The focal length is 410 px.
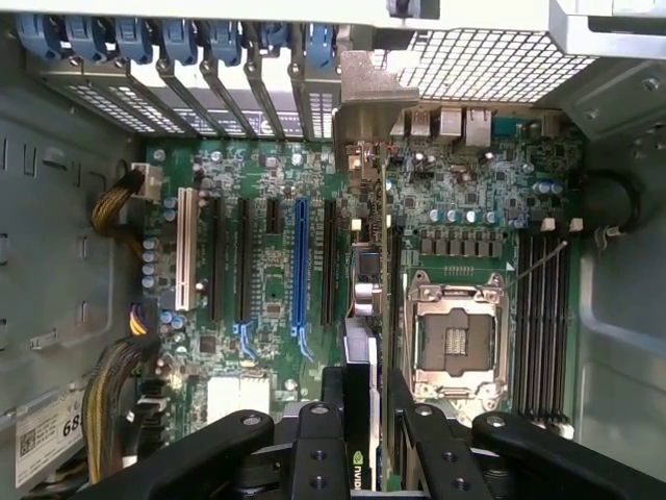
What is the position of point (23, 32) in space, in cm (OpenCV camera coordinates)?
(-13.2, -9.4, 17.3)

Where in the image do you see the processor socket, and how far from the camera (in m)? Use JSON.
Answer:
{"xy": [456, 340], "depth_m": 0.300}

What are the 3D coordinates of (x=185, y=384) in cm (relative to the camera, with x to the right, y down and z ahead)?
(-10.8, 9.6, 30.0)

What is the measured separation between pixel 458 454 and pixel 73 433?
0.241m

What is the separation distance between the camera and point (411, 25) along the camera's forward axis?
150 millimetres

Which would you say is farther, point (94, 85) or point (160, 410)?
point (160, 410)

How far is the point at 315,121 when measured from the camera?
0.250 meters

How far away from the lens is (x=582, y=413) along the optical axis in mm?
295

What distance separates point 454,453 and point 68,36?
215mm

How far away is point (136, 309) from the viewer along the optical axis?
271 mm

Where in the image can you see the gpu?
(372, 273)

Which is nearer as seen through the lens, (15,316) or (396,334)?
(15,316)

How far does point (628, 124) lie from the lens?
221mm

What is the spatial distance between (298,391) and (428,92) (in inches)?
8.74

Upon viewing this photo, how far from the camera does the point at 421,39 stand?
0.612 ft

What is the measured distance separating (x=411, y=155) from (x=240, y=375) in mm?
202

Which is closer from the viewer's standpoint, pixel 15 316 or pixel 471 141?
pixel 15 316

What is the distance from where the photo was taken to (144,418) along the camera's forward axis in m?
0.289

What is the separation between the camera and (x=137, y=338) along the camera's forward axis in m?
0.237
